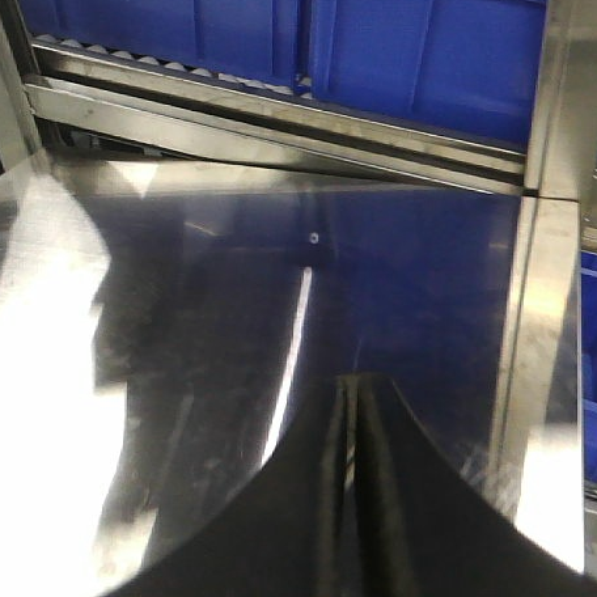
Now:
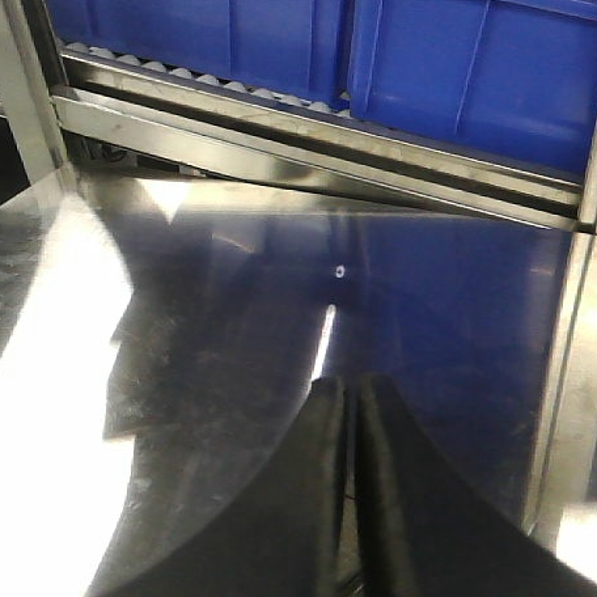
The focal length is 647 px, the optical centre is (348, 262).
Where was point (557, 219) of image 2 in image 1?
[505, 186]
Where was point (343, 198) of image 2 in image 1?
[309, 173]
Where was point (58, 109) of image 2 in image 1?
[31, 97]
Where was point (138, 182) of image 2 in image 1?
[110, 165]
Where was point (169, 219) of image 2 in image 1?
[142, 197]
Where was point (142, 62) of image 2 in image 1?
[109, 51]
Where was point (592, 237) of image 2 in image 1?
[536, 200]
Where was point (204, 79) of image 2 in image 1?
[171, 66]
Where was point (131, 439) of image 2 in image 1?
[122, 385]
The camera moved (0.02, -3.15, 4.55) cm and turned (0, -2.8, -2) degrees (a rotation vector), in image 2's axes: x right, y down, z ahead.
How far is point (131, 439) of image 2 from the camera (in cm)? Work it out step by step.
Same point in image 1: (122, 385)
Lens distortion: small
Without the rotation = (122, 385) rotated by (0, 2.8, 2) degrees = (153, 376)
Shift in y = 376 - 439 = -63 px
Pixels from centre = 376 - 262 = 114 px
Depth = (focal length · move down - pixels from centre · move ahead) / shift = (647 · (-3.15) - 114 · 4.55) / (-63) = (-2038.05 - 518.7) / (-63) = -2556.75 / (-63) = 40.6 cm
